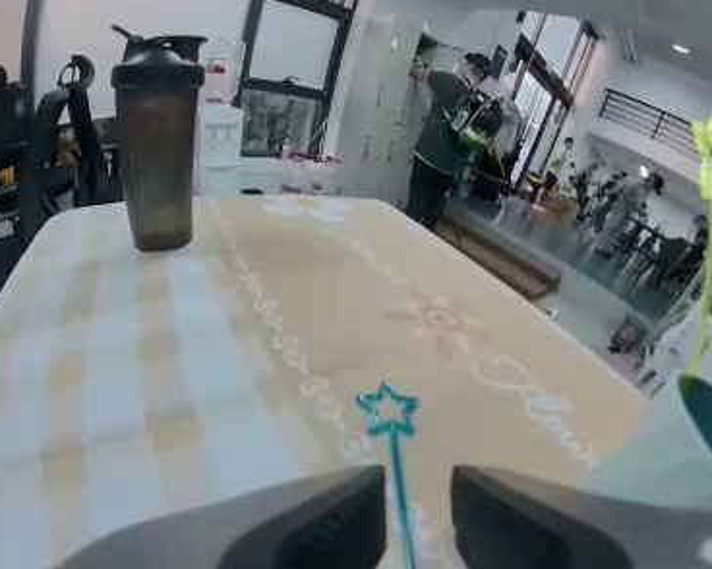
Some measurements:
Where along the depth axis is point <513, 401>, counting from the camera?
Point <513, 401> is at a depth of 20.6 centimetres.

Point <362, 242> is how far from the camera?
In this image, the depth of point <362, 242> is roughly 42.0 centimetres.

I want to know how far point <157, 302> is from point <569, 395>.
As the crow flies, point <157, 302> to point <569, 395> is 39.2 centimetres.

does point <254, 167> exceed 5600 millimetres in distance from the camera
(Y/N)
N

